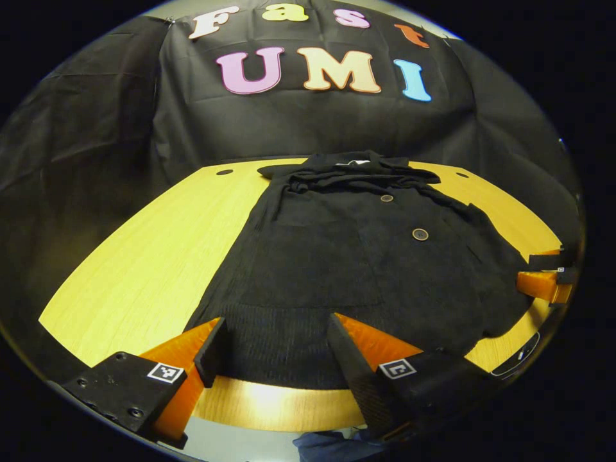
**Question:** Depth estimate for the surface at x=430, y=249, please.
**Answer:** Its depth is about 0.211 m.

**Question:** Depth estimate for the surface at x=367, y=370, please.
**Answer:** Its depth is about 0.072 m.

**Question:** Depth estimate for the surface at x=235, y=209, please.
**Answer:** Its depth is about 0.322 m.

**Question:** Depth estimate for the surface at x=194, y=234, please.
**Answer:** Its depth is about 0.256 m.

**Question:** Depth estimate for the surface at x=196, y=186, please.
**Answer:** Its depth is about 0.451 m.

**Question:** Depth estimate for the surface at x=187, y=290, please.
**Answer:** Its depth is about 0.168 m.

